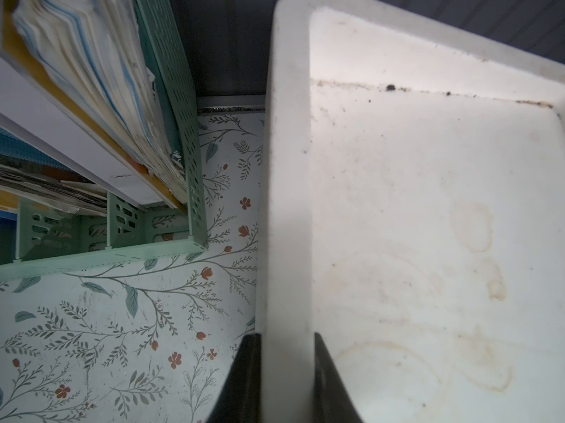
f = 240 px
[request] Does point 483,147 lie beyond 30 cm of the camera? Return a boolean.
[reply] false
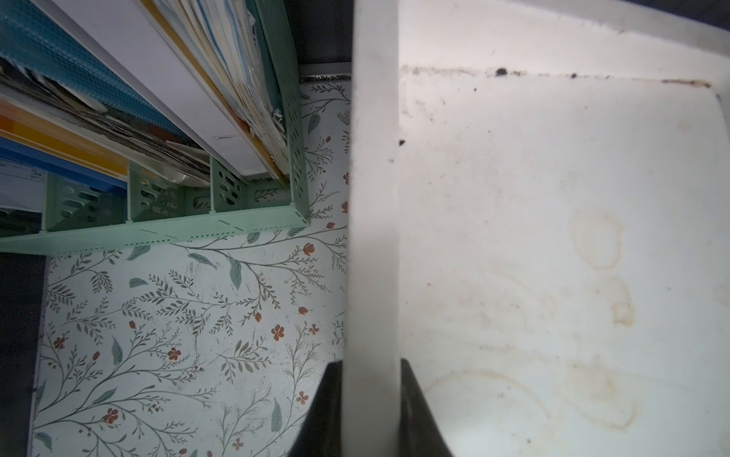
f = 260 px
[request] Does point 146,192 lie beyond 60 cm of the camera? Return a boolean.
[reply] false
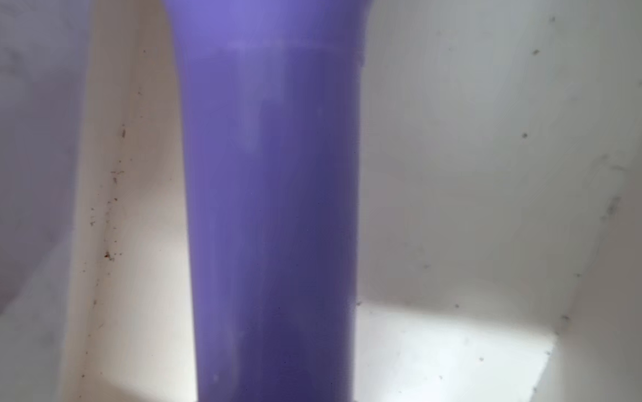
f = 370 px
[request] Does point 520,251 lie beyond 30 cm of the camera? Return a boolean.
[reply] false
